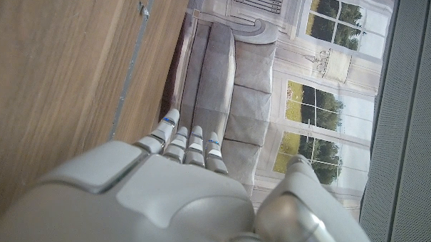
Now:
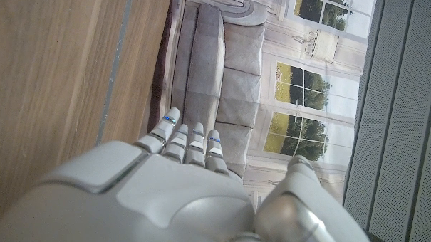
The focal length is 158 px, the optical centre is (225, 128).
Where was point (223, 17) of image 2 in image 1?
[234, 35]
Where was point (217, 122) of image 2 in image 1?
[225, 139]
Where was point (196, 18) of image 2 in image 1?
[207, 36]
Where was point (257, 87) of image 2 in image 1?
[267, 105]
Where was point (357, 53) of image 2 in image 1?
[372, 72]
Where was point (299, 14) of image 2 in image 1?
[311, 34]
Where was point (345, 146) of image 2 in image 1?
[361, 169]
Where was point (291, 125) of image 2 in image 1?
[302, 146]
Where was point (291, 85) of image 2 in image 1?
[302, 104]
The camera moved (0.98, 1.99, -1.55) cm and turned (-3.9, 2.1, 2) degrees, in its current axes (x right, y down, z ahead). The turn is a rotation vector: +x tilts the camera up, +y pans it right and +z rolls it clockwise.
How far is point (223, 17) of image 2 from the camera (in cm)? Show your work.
In image 1: (234, 35)
Lens distortion: small, but non-square pixels can throw off triangulation
Estimated depth ≈ 58.2 cm
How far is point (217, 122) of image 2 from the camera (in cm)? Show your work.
In image 1: (225, 139)
Lens distortion: small
Corrected for the turn = (225, 139) rotated by (3.9, -2.1, -2) degrees = (219, 128)
Shift in y = 128 - 122 = 6 px, too small to triangulate
Estimated depth ≈ 59.9 cm
